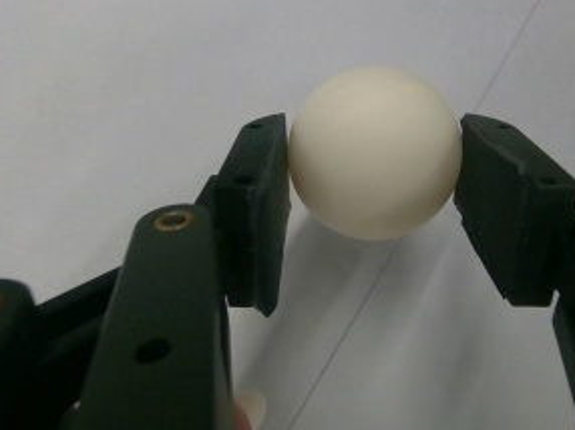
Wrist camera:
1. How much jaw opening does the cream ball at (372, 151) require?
That'd be about 1.4 inches.
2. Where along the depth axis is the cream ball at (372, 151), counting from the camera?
Somewhere near 3.0 inches.
